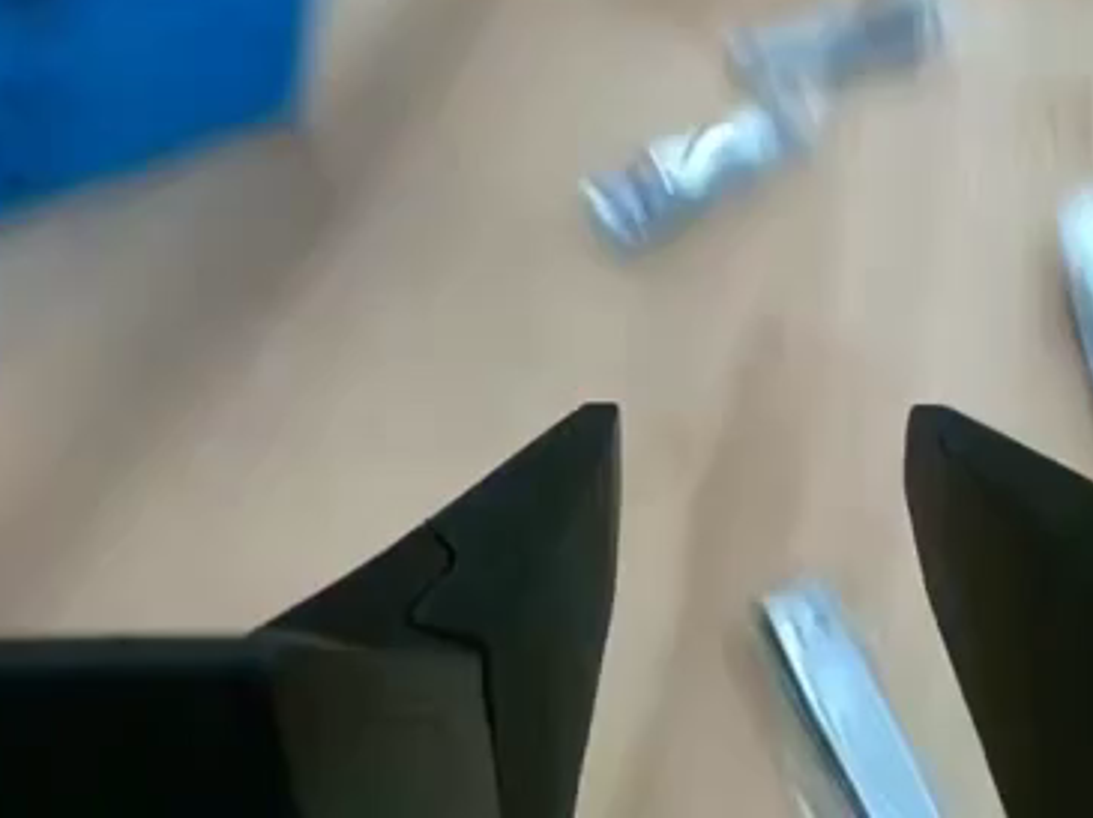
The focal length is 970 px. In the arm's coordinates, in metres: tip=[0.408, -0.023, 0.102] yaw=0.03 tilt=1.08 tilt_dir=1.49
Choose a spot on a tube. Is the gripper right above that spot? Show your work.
Tube: pixel (839, 699)
Going straight down, the gripper lands at: (620, 742)
Error right in the picture ≈ 0.042 m
Error up in the picture ≈ 0.009 m
Picture right, in the arm's axes = (cos(yaw), sin(yaw)) = (cos(0.03), sin(0.03)) = (1.000, 0.030)
Picture up, in the arm's axes = (-sin(yaw), cos(yaw)) = (-0.030, 1.000)
Move = error right × picture right + error up × picture up = 0.042 × (1.000, 0.030) + 0.009 × (-0.030, 1.000) = (0.042, 0.010) m
Goal = tip + move = (0.408, -0.023) + (0.042, 0.010) = (0.450, -0.013) m
Length of the move = √(0.042² + 0.010²) = 0.043 m
Lined up (within 0.02 m)? 0.043 ≥ 0.02, so no
